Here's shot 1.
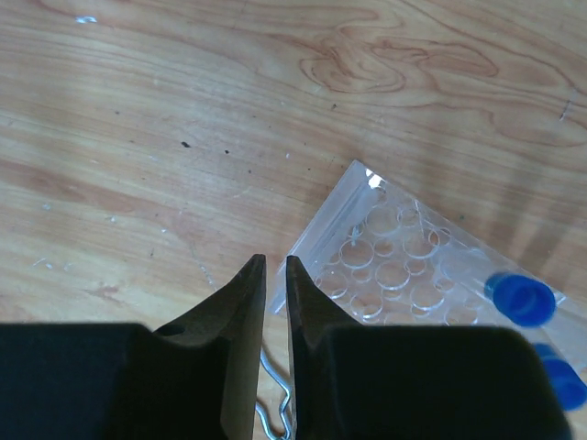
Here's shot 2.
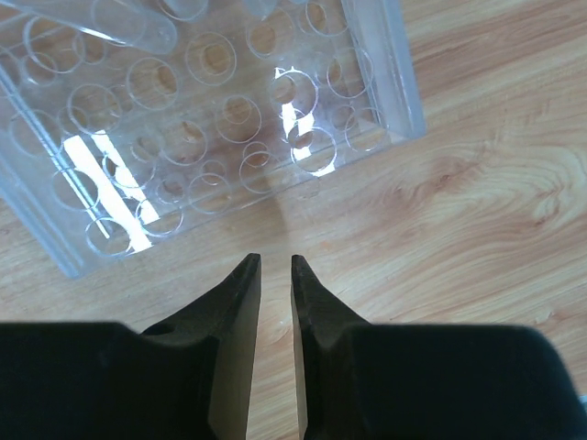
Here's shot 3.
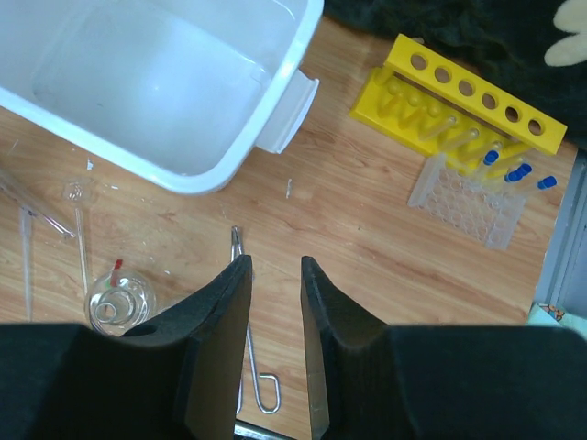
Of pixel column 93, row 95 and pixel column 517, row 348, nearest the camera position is pixel column 517, row 348.
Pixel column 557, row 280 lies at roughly 52.3 centimeters from the camera.
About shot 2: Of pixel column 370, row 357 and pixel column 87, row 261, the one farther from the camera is pixel column 87, row 261.
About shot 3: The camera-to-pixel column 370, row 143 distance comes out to 48.9 centimeters.
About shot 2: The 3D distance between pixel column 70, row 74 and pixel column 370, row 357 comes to 14.6 centimeters.
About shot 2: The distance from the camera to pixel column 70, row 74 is 12.9 centimeters.
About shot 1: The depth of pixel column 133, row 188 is 18.9 centimeters.
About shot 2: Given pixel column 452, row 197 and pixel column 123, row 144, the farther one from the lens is pixel column 452, row 197.
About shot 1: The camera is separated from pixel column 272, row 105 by 16.4 centimeters.
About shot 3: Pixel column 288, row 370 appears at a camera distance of 45.3 centimeters.
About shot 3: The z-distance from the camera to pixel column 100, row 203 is 44.4 centimeters.
